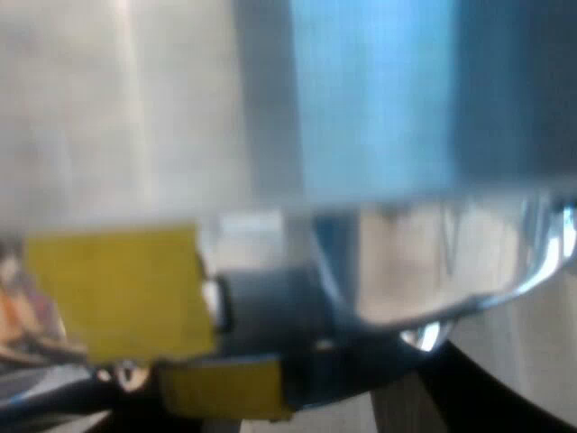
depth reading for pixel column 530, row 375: 41.9cm
